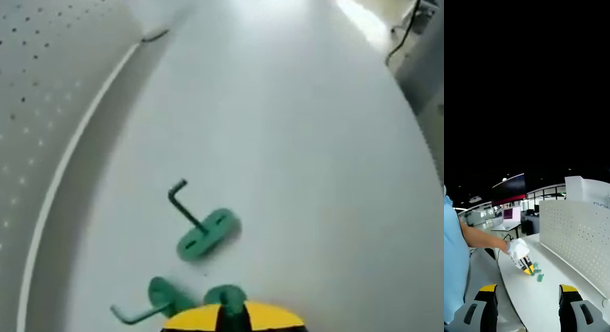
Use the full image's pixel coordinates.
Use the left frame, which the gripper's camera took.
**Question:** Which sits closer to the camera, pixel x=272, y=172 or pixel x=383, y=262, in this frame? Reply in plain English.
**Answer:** Of pixel x=272, y=172 and pixel x=383, y=262, nearest the camera position is pixel x=383, y=262.

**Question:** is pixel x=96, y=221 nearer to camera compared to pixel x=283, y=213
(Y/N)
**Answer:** N

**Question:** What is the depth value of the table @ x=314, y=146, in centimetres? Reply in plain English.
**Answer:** The image puts the table @ x=314, y=146 at a depth of 17 centimeters.

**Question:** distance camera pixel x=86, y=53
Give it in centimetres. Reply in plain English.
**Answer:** Pixel x=86, y=53 has a depth from the camera of 28 centimeters.

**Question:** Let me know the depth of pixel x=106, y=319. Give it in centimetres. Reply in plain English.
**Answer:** Seen from the camera, pixel x=106, y=319 lies at a depth of 13 centimeters.

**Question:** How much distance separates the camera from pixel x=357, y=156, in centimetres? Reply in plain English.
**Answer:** Seen from the camera, pixel x=357, y=156 lies at a depth of 15 centimeters.

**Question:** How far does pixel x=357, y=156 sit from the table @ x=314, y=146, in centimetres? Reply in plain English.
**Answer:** The distance from the table @ x=314, y=146 to pixel x=357, y=156 is 3 centimeters.

